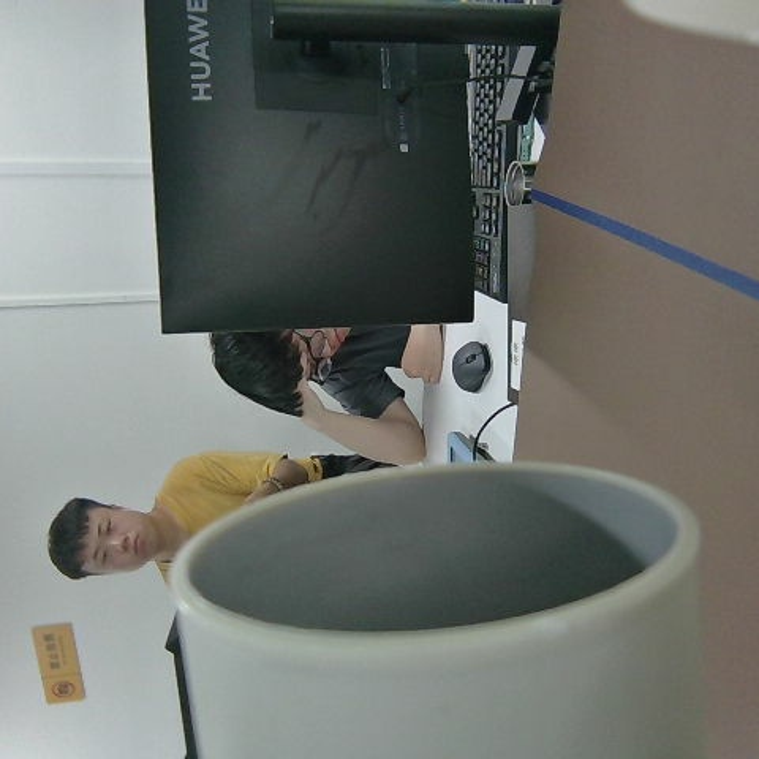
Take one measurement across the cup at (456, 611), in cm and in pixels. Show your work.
Physical span ≈ 7.8 cm
Endpoints: (179, 611), (696, 611)
Span in pixels = 696 − 179 = 517 px
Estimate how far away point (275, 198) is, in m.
0.703
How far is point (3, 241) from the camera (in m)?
2.351
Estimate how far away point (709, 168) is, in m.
0.441
